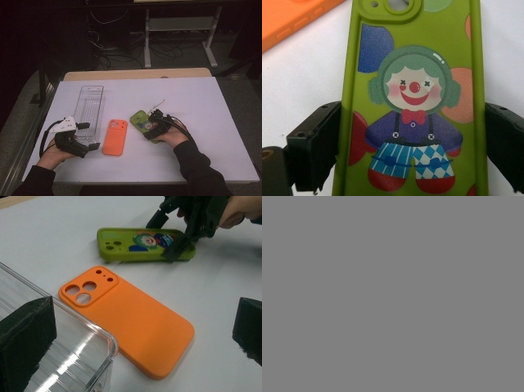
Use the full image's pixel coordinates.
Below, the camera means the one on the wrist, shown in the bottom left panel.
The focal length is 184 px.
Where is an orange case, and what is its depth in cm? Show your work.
Position in the image: (131, 324)
Endpoints: (81, 274), (180, 358)
Apparent span = √((180 - 81)² + (358 - 274)²) = 130 px
Real span ≈ 15.0 cm
Depth = focal length · real span / apparent span = 184 · 15.0 / 130 = 21.2 cm
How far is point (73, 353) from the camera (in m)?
0.18
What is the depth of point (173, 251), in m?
0.26
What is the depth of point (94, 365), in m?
0.17
